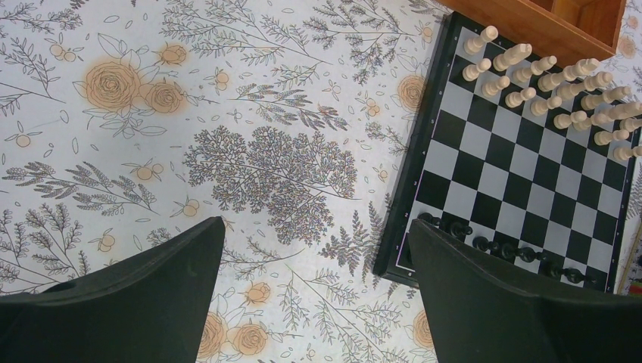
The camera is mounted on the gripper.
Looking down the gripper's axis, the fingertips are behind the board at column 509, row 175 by six inches.
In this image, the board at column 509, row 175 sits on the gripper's right.
